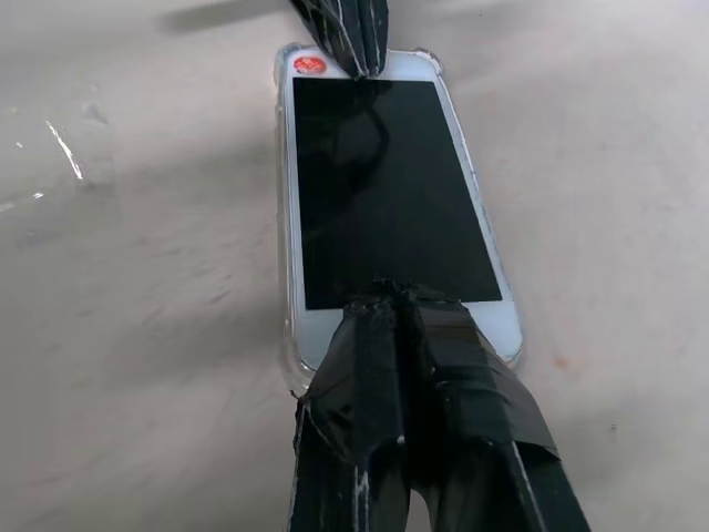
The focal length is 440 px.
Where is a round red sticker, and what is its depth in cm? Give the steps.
Location: (306, 65)
Endpoints: (294, 65), (325, 65)
Size in pixels = 325 - 294 = 31 px
Real size ≈ 1.1 cm
Depth = focal length · real size / size in pixels = 440 · 1.1 / 31 = 15.6 cm
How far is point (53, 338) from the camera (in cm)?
10.1
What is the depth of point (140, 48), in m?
0.149
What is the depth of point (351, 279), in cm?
11.2
